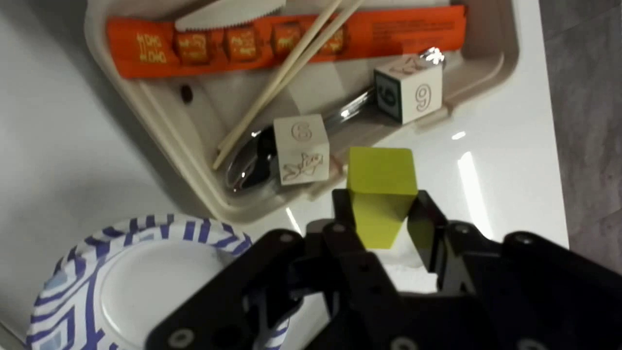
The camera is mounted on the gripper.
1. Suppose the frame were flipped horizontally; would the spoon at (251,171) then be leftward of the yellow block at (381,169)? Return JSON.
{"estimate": "no"}
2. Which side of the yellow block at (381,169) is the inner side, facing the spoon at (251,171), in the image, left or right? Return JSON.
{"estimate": "left"}
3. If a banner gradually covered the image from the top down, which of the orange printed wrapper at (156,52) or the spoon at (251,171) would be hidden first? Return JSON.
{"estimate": "the orange printed wrapper"}
